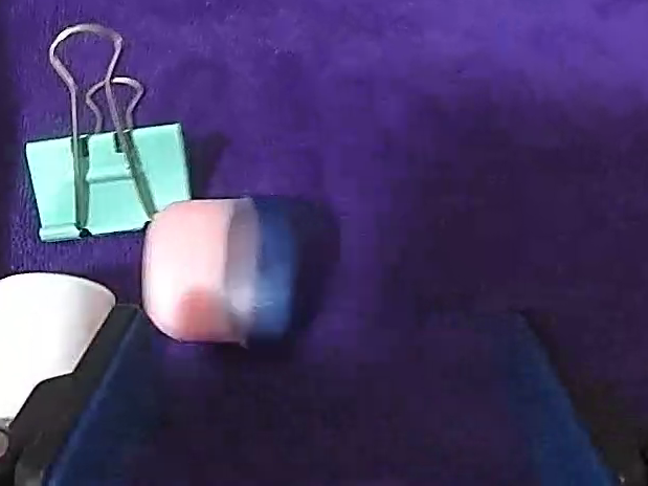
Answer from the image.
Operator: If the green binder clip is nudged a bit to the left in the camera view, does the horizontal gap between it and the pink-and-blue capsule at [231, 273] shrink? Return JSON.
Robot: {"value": "no"}
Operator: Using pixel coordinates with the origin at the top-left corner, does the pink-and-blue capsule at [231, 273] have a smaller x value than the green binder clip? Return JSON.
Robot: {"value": "no"}
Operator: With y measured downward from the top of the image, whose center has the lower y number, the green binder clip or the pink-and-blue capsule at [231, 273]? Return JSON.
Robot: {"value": "the green binder clip"}
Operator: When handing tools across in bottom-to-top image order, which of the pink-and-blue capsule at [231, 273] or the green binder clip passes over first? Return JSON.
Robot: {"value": "the pink-and-blue capsule"}
